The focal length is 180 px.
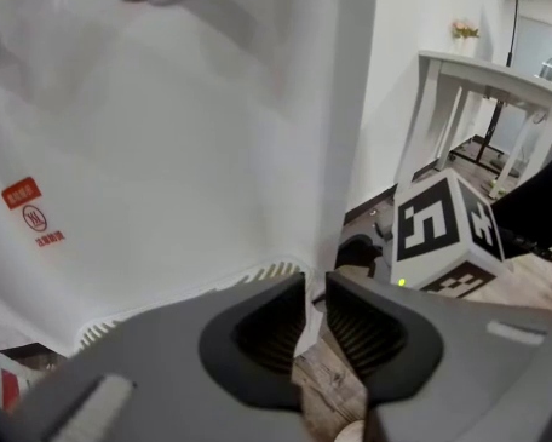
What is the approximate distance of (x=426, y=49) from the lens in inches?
14.07

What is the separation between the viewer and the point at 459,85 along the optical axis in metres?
0.595

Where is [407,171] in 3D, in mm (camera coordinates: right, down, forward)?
(640, -228, 719)

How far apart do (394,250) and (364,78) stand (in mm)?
117

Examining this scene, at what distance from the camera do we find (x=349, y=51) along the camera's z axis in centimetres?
5.4

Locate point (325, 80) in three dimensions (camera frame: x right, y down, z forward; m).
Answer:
(0.020, -0.063, 0.064)

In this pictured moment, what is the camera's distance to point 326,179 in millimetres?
100

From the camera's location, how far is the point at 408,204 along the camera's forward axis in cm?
11.8

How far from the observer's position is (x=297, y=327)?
0.107 m

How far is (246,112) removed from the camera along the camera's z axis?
0.266 ft

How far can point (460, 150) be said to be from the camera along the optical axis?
4.060 ft

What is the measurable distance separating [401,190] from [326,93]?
0.965 metres

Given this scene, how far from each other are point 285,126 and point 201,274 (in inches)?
4.69

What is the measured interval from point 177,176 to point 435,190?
159 mm

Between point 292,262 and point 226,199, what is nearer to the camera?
point 226,199

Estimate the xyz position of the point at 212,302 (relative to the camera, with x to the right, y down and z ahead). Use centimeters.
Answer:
(-2.9, 3.7, 8.3)

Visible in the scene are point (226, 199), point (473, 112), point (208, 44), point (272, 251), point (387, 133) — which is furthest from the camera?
point (473, 112)

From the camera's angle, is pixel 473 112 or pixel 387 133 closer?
pixel 387 133

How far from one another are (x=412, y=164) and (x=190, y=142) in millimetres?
939

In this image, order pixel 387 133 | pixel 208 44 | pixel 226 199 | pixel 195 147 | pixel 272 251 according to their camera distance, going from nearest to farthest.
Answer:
pixel 208 44 < pixel 195 147 < pixel 226 199 < pixel 272 251 < pixel 387 133

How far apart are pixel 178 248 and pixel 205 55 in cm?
11.0

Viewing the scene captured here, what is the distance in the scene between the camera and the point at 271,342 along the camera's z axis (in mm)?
87

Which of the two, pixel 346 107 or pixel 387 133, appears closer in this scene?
pixel 346 107
